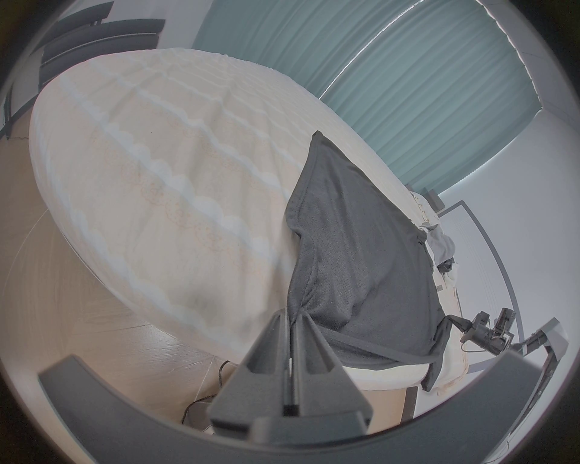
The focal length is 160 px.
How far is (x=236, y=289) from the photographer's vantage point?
0.103 meters

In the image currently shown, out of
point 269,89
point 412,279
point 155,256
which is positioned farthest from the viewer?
point 269,89

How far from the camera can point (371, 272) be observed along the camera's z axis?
191mm

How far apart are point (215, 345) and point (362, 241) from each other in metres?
0.210

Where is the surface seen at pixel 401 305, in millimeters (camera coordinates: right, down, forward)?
(183, 120, 211)

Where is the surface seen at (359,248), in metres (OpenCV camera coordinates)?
(0.094, 0.022, 0.200)

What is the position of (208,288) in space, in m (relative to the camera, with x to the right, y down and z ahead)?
(-0.054, 0.037, 0.094)

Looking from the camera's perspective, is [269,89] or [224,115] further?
[269,89]

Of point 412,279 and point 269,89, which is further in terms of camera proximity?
point 269,89

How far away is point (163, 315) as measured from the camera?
0.258 feet

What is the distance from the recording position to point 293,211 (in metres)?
0.161

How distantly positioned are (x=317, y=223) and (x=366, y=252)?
3.64 inches

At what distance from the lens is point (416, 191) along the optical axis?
156.8 cm

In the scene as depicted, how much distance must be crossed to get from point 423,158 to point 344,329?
1986 mm

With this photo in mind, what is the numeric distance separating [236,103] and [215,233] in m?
0.254

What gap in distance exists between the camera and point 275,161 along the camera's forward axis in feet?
0.641

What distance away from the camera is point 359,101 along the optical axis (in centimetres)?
110.4

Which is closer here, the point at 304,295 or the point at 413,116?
the point at 304,295

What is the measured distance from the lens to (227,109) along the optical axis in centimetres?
19.3

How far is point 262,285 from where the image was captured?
114 millimetres

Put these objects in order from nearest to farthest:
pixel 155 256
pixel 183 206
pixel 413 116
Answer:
pixel 155 256 < pixel 183 206 < pixel 413 116

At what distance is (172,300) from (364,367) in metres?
0.202

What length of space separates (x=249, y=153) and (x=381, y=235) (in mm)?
261
